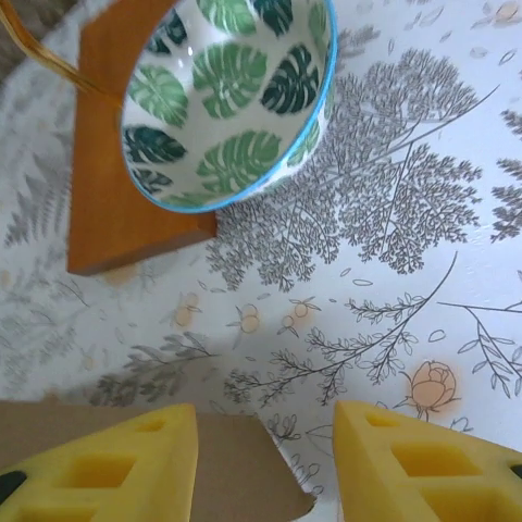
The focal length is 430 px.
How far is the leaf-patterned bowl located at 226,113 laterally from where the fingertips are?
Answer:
Left: 1.9cm
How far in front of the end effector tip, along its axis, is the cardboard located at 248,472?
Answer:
4.3cm
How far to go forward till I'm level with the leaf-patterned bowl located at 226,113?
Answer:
18.7cm
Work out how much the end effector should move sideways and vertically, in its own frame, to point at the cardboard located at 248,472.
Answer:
Left: 0.5cm and down: 7.1cm
